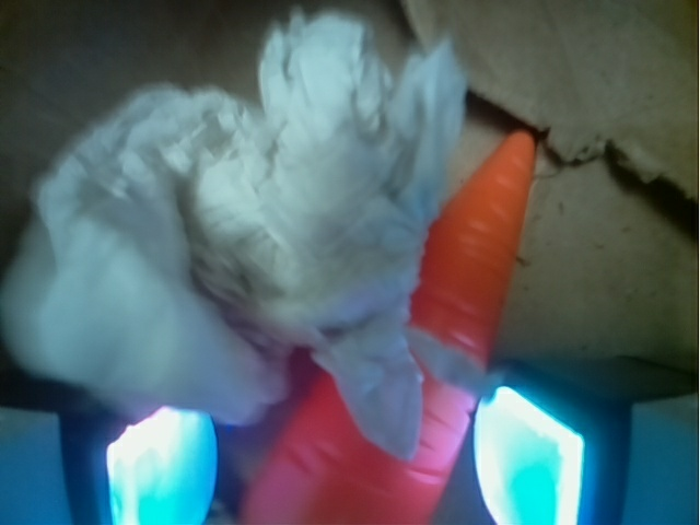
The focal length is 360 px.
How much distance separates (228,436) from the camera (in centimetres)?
7.5

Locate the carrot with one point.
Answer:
(465,318)

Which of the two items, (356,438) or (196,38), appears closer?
(356,438)

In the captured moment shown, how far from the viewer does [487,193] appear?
0.231 ft

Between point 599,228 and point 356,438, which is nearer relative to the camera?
point 356,438

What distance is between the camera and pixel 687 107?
7.9 centimetres

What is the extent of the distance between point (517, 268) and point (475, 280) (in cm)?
2.2

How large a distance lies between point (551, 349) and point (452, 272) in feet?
0.115

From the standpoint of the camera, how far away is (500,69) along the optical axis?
0.249 ft

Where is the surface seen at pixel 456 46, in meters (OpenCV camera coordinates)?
(0.026, -0.047, 0.074)

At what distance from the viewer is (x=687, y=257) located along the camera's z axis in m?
0.078

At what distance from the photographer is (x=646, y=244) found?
0.079 meters

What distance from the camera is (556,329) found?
78mm

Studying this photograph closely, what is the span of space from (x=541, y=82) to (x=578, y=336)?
0.189 feet

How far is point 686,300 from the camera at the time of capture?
0.255 ft

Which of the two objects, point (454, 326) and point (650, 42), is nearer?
point (454, 326)

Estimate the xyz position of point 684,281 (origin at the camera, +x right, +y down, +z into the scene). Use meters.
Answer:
(0.084, 0.003, 0.078)

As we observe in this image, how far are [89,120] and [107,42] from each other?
0.62 inches
